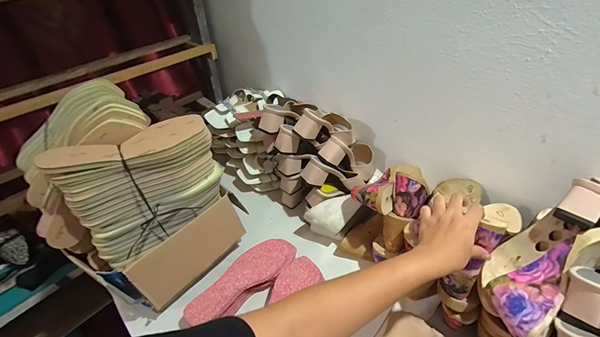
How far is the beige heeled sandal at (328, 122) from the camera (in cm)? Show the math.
Opposite edges: (293, 128), (355, 140)
Real size: about 16.3 cm
Size in pixels = sqrt((355 - 293)^2 + (140 - 128)^2) = 63 px
Focal length: about 280 px
Distance from the camera = focal length * real size / size in pixels = 280 * 16.3 / 63 = 72.4 cm
